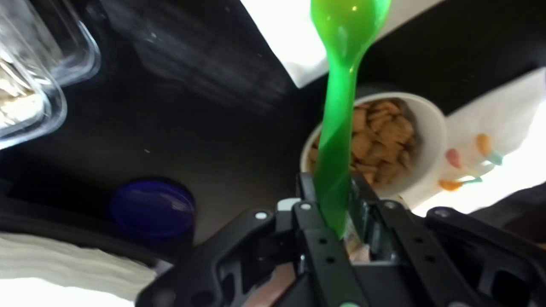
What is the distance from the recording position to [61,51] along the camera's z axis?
23.8 centimetres

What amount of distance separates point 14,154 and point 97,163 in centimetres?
7.2

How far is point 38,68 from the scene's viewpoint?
0.19 m

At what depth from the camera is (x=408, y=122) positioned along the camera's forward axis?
0.26 meters

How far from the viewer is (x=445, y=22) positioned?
0.811ft

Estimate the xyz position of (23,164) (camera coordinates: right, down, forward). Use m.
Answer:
(-0.243, 0.008, 0.303)

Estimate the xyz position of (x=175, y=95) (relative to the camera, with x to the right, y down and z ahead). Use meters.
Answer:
(-0.085, -0.052, 0.269)

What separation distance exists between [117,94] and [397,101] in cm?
23.0

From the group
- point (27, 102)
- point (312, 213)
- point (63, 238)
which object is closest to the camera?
point (312, 213)

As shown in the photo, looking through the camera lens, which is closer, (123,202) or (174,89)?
(174,89)

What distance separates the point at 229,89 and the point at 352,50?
0.14 meters

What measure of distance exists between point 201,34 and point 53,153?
18.9cm

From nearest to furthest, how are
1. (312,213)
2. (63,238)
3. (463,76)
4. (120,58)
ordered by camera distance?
(312,213) < (120,58) < (463,76) < (63,238)

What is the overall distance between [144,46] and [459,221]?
0.774ft

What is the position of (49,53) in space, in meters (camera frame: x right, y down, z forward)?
(-0.159, -0.072, 0.221)

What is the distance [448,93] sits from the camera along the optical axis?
290mm

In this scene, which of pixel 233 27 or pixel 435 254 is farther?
pixel 233 27

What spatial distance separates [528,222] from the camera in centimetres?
43.3

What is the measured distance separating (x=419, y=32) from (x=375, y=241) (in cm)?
19.5

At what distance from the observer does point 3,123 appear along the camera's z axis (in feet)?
0.68

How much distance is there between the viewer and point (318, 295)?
7.7 centimetres

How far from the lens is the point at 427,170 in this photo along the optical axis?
263 mm

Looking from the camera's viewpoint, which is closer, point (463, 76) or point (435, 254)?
point (435, 254)
